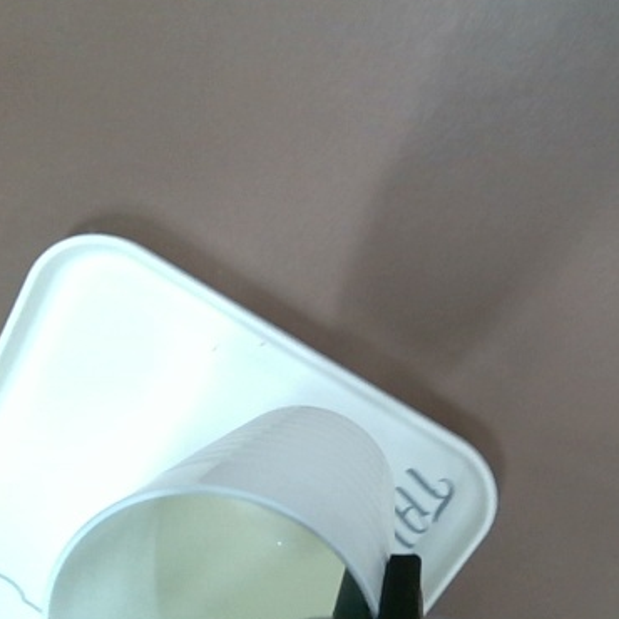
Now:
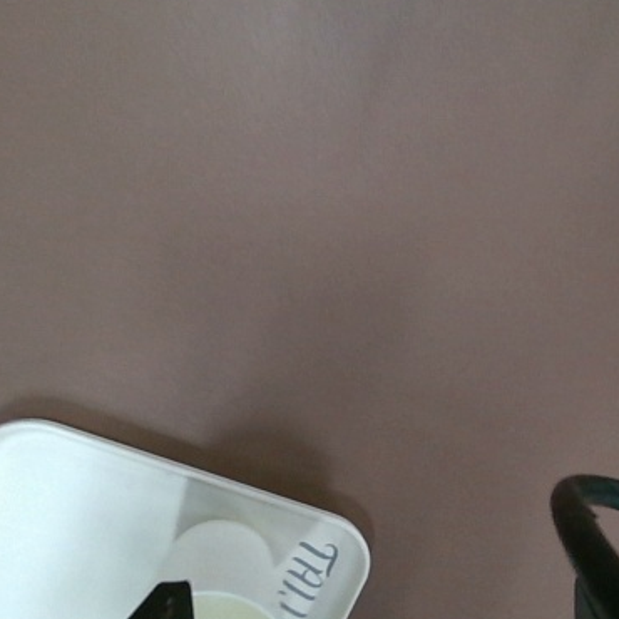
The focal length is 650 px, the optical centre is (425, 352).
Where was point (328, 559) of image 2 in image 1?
[440, 499]
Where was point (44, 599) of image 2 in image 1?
[96, 468]
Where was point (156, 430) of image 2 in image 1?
[258, 281]
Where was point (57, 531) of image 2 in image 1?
[123, 385]
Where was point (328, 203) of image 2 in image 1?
[531, 3]
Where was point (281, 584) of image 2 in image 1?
[375, 516]
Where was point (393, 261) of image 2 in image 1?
[603, 101]
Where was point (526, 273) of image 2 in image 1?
out of view
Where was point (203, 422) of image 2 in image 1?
[317, 281]
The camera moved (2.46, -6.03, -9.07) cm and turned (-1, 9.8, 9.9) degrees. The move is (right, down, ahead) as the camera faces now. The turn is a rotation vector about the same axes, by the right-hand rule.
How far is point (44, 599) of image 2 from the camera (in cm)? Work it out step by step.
Same point in image 1: (96, 468)
Lens distortion: small
Corrected for the turn = (96, 468) rotated by (1, -9.8, -9.9) degrees = (-28, 539)
Disparity in x = -28 − 44 = -72 px
Pixels from centre = -28 − 425 = -453 px
Depth = (focal length × move right − pixels from centre × move ahead) ÷ disparity = (650 × 2.46 − (-453) × (-9.07)) ÷ (-72) = (1599 − 4108.71) ÷ (-72) = -2509.71 ÷ (-72) = 34.9 cm
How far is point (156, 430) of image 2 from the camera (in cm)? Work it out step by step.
Same point in image 1: (258, 281)
Lens distortion: small
Corrected for the turn = (258, 281) rotated by (1, -9.8, -9.9) degrees = (121, 306)
Disparity in y = 306 − 430 = -124 px
Pixels from centre = 306 − 352 = -46 px
Depth = (focal length × move down − pixels from centre × move ahead) ÷ disparity = (650 × (-6.03) − (-46) × (-9.07)) ÷ (-124) = (-3919.5 − 417.22) ÷ (-124) = -4336.72 ÷ (-124) = 35.0 cm
